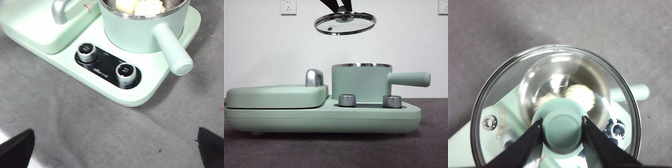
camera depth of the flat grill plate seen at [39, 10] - 0.43 m
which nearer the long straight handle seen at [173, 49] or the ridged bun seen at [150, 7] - the long straight handle
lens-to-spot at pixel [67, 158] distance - 0.37 m
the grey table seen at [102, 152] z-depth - 0.37 m
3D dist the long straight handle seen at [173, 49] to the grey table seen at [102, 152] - 0.20 m
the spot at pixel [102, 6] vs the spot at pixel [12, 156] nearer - the spot at pixel [12, 156]
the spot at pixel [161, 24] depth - 0.34 m
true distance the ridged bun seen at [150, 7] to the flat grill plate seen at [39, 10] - 0.22 m
